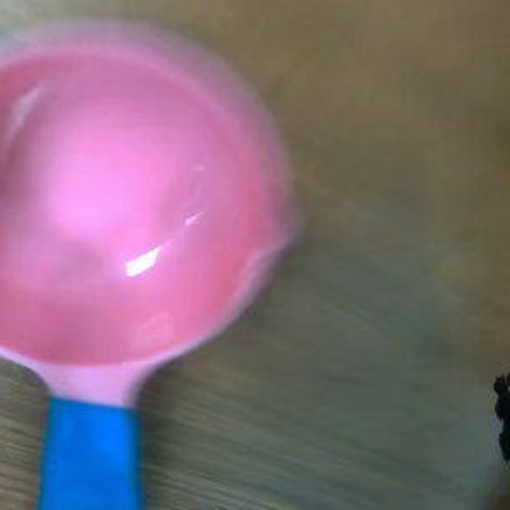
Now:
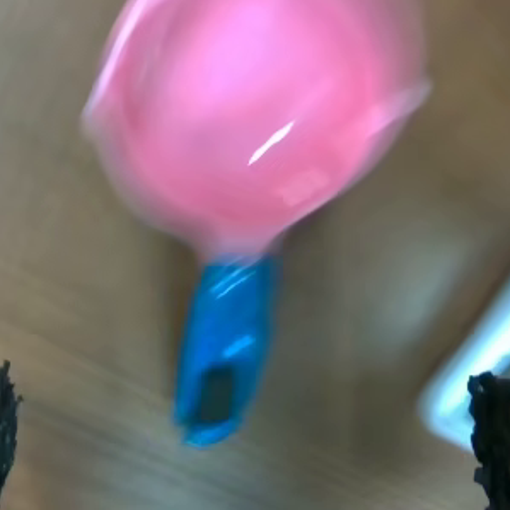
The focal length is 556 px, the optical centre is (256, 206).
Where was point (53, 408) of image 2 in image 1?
out of view
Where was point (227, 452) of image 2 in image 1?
out of view
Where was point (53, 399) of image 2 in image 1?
out of view
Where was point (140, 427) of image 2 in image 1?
out of view
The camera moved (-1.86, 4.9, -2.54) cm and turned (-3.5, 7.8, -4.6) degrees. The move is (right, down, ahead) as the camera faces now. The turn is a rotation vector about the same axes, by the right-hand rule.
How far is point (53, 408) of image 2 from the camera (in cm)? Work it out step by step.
In image 1: out of view, so can't triangulate
Estimated depth ≈ 18.3 cm
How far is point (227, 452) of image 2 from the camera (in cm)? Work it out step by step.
In image 1: out of view, so can't triangulate
Estimated depth ≈ 21.2 cm
